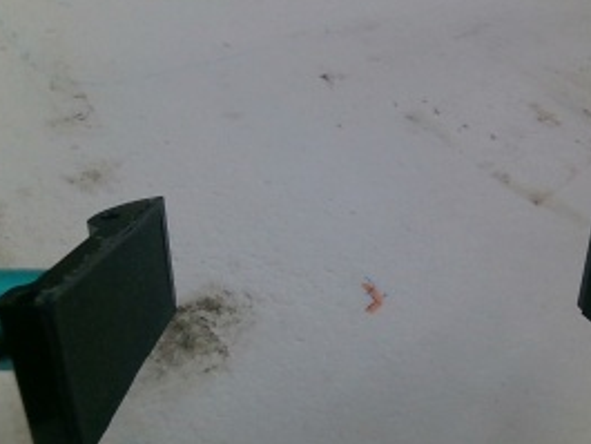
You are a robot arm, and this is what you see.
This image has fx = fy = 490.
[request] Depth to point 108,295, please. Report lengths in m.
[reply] 0.074 meters
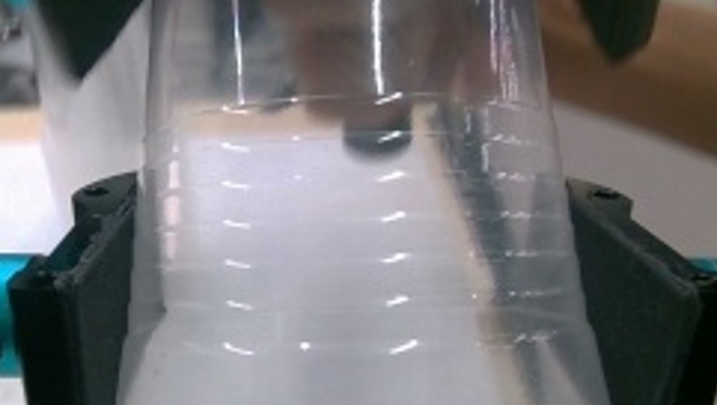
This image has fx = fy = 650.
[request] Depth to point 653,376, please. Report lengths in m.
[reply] 0.082 meters
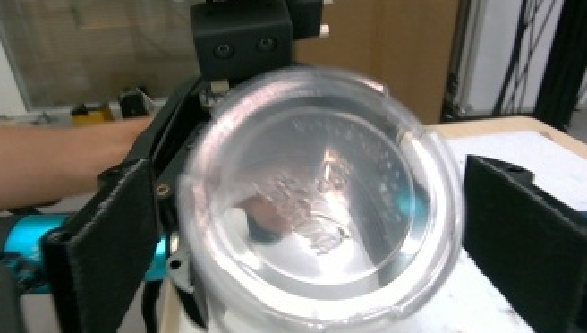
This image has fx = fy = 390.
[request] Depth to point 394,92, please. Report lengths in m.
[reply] 1.919 meters
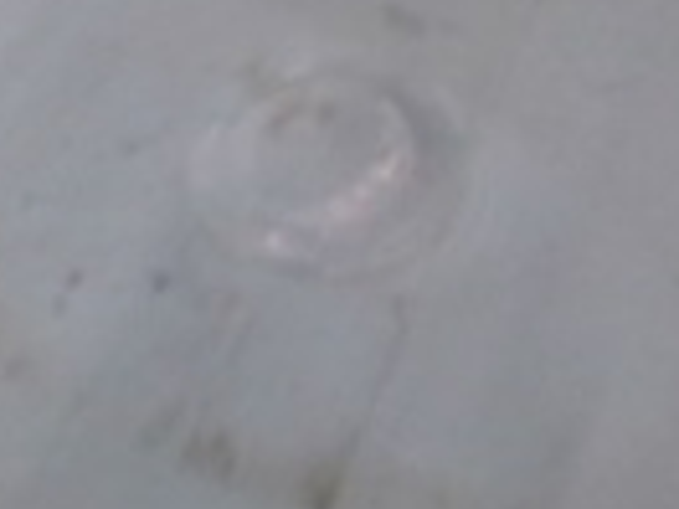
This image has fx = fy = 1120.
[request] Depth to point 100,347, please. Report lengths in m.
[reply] 0.175 meters
